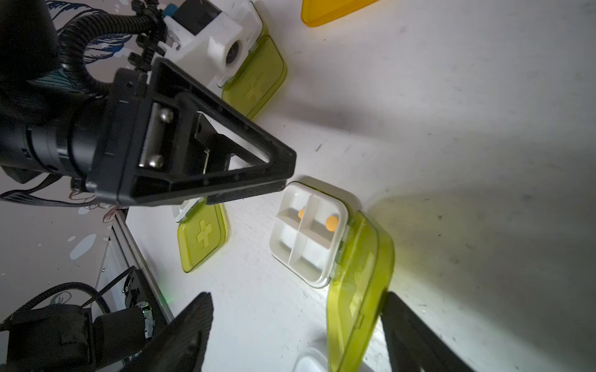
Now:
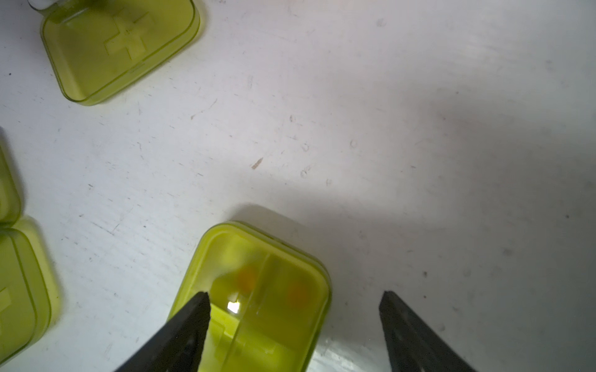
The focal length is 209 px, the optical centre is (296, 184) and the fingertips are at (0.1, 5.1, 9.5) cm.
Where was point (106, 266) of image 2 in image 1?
[246, 212]
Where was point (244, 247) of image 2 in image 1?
[302, 195]
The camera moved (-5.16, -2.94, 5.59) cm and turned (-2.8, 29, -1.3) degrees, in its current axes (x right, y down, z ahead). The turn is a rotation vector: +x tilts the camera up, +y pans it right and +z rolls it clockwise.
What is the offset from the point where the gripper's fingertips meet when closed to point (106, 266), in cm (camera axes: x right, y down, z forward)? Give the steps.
In image 1: (246, 212)
Lens distortion: small
With the camera's turn undone = (246, 212) rotated by (2.8, -29, 1.3) degrees = (105, 206)
Disparity in y = 206 - 266 = -60 px
Pixels from centre = 206 - 184 = 22 px
Depth = (focal length × move down - pixels from centre × move ahead) / disparity = (209 × (-2.94) - 22 × 5.59) / (-60) = (-614.46 - 122.98) / (-60) = -737.44 / (-60) = 12.3 cm
Right of the camera ≈ -11.2 cm
Down from the camera ≈ 4.5 cm
From the fingertips = (right, down, depth) - fingertips = (-11.2, 4.5, 12.3) - (0.1, 5.1, 9.5) = (-11.3, -0.6, 2.8) cm
Between the fingers? no
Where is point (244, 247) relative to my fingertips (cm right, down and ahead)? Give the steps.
In image 1: (302, 195)
Lens distortion: small
With the camera's turn undone = (302, 195) rotated by (2.8, -29, 1.3) degrees = (188, 184)
Disparity in y = 184 - 247 = -63 px
Pixels from centre = 184 - 184 = 0 px
Depth = (focal length × move down - pixels from centre × move ahead) / disparity = (209 × (-2.94) - 0 × 5.59) / (-63) = (-614.46 - 0) / (-63) = -614.46 / (-63) = 9.8 cm
Right of the camera = (x - centre x) × depth / focal length = (244 - 296) × 9.8 / 209 = -2.4 cm
Down from the camera = (y - centre y) × depth / focal length = (247 - 184) × 9.8 / 209 = 3.0 cm
From the fingertips = (right, down, depth) - fingertips = (-2.4, 3.0, 9.8) - (0.1, 5.1, 9.5) = (-2.5, -2.1, 0.3) cm
Between the fingers? no
